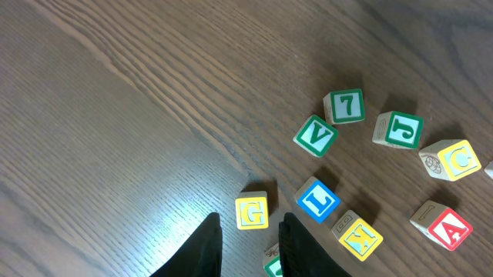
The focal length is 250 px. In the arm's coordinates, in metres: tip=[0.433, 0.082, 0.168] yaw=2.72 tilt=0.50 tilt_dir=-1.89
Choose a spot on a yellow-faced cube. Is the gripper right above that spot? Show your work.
Yellow-faced cube: at (250, 202)
Spot straight below the gripper: (255, 177)
Offset right in the image ≈ -0.004 m
Offset up in the image ≈ -0.020 m
Image right, in the arm's axes = (cos(yaw), sin(yaw)) = (cos(2.72), sin(2.72)) = (-0.912, 0.409)
Image up, in the arm's axes = (-sin(yaw), cos(yaw)) = (-0.409, -0.912)
Move = offset right · image right + offset up · image up = -0.004 · (-0.912, 0.409) + (-0.020) · (-0.409, -0.912) = (0.012, 0.017) m
New position = tip + move = (0.433, 0.082) + (0.012, 0.017) = (0.445, 0.099) m
Distance to move = √(0.012² + 0.017²) = 0.021 m
Lined up (within 0.02 m)? 0.021 ≥ 0.02, so no
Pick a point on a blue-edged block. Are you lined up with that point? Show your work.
Blue-edged block: at (317, 200)
Spot straight below the gripper: (255, 177)
Offset right in the image ≈ 0.059 m
Offset up in the image ≈ -0.017 m
Image right, in the arm's axes = (cos(yaw), sin(yaw)) = (cos(2.72), sin(2.72)) = (-0.912, 0.409)
Image up, in the arm's axes = (-sin(yaw), cos(yaw)) = (-0.409, -0.912)
Move = offset right · image right + offset up · image up = 0.059 · (-0.912, 0.409) + (-0.017) · (-0.409, -0.912) = (-0.047, 0.040) m
New position = tip + move = (0.433, 0.082) + (-0.047, 0.040) = (0.386, 0.122) m
Distance to move = √((-0.047)² + 0.040²) = 0.062 m
Lined up (within 0.02 m)? 0.062 ≥ 0.02, so no
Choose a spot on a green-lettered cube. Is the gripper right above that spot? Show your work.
Green-lettered cube: at (316, 137)
Spot straight below the gripper: (255, 177)
Offset right in the image ≈ 0.058 m
Offset up in the image ≈ 0.042 m
Image right, in the arm's axes = (cos(yaw), sin(yaw)) = (cos(2.72), sin(2.72)) = (-0.912, 0.409)
Image up, in the arm's axes = (-sin(yaw), cos(yaw)) = (-0.409, -0.912)
Move = offset right · image right + offset up · image up = 0.058 · (-0.912, 0.409) + 0.042 · (-0.409, -0.912) = (-0.070, -0.015) m
New position = tip + move = (0.433, 0.082) + (-0.070, -0.015) = (0.363, 0.067) m
Distance to move = √((-0.070)² + (-0.015)²) = 0.072 m
Lined up (within 0.02 m)? 0.072 ≥ 0.02, so no
